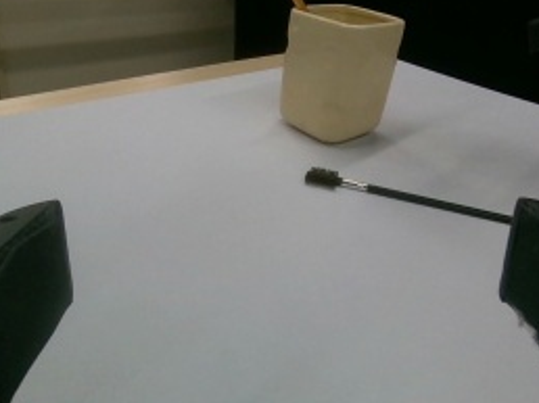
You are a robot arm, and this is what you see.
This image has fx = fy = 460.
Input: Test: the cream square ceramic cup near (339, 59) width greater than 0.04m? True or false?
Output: true
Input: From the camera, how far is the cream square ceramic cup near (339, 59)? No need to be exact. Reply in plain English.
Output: Its depth is about 0.38m.
